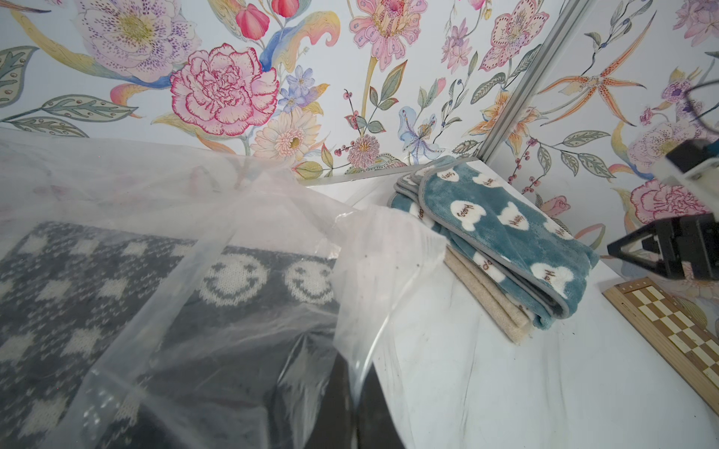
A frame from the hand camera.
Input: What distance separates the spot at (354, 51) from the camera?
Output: 44.6 cm.
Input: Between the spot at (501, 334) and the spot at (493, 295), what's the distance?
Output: 5.5 cm.
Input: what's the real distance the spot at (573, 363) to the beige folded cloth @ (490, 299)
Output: 14.6 cm.
